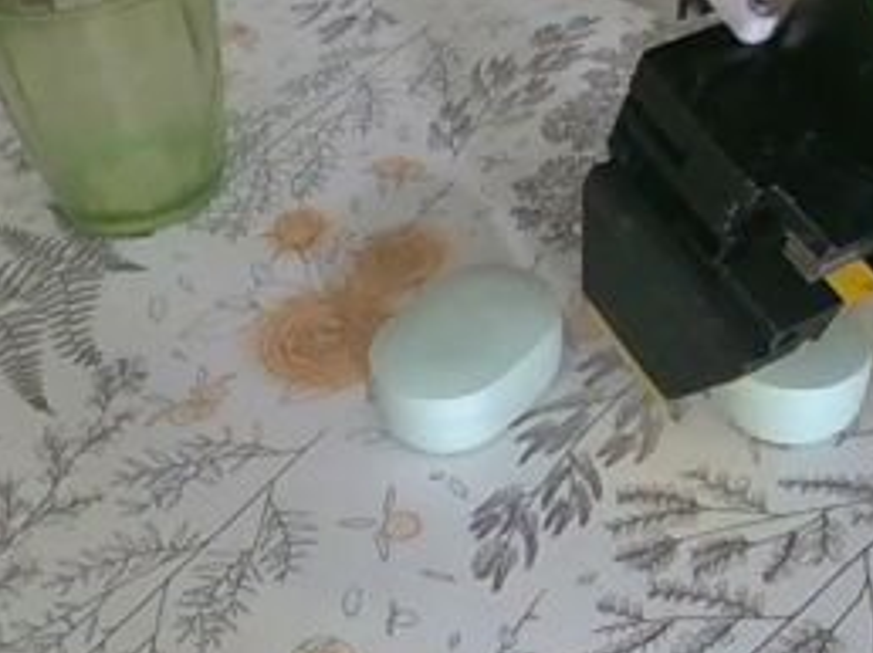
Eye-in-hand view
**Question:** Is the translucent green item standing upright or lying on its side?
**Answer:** It is standing upright.

**Question:** Estimate the cases near (465,360)'s real width, not how big it looks in the image. In cm, please. Leave out the unit.
**Answer:** 6

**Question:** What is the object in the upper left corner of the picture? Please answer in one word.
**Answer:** Glass

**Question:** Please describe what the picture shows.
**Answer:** The picture shows two pale mint-coloured rounded objects and a translucent green glass on a white surface with a botanical pattern, with a black mechanical gripper at the upper right.

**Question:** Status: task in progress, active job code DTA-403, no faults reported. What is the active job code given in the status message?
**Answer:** The active job code is DTA-403.

